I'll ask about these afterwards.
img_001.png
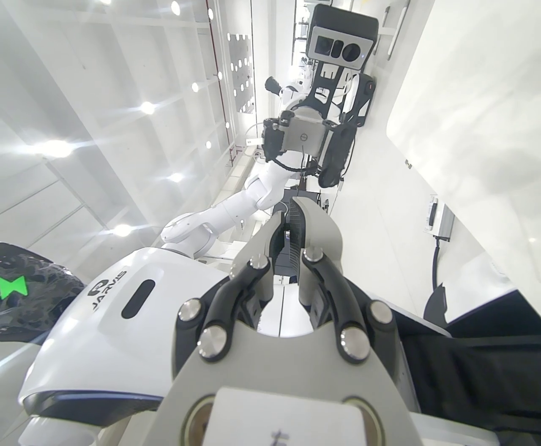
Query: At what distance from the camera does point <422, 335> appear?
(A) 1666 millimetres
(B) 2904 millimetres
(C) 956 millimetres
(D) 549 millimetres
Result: D
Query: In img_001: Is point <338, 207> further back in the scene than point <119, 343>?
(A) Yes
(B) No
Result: A
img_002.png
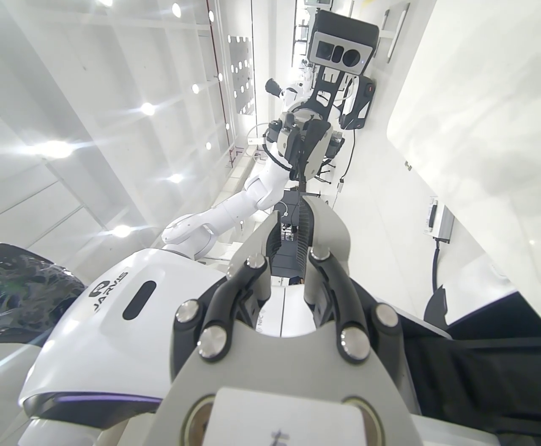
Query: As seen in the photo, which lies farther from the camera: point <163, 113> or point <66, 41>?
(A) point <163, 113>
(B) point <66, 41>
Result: A
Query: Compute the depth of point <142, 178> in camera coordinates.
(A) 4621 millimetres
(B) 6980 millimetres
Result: A
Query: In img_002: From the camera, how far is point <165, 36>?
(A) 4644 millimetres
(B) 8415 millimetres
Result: A
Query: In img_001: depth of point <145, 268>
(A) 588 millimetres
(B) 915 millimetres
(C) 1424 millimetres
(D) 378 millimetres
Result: D
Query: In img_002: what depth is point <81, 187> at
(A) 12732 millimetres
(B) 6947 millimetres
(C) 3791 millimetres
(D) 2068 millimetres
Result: C
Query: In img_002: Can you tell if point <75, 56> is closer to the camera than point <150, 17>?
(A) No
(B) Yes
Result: B
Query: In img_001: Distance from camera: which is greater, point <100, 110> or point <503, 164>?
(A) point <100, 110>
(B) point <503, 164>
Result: A
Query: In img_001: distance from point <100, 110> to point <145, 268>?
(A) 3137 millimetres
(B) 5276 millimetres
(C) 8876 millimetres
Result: B
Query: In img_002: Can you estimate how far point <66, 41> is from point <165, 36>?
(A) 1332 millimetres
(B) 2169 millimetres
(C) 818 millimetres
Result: B
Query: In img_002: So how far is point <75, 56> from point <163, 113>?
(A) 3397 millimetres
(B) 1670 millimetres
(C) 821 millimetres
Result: B
